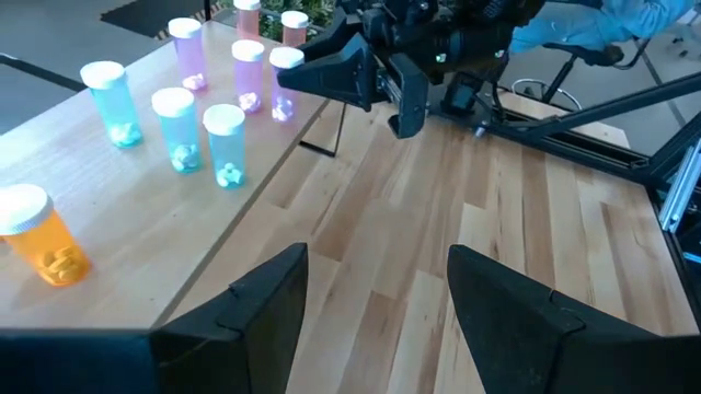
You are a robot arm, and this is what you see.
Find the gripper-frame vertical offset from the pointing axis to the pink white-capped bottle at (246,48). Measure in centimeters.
up by 7.4 centimeters
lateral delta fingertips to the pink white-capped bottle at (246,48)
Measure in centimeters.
left by 10.3 centimeters
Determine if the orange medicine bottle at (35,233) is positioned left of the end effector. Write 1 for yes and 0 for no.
1
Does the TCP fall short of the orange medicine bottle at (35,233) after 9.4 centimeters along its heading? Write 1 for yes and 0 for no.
0
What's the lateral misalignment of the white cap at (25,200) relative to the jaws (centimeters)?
left by 17.0 centimeters
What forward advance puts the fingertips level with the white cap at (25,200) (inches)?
2.5 inches
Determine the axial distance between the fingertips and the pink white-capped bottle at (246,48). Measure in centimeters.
23.5 centimeters
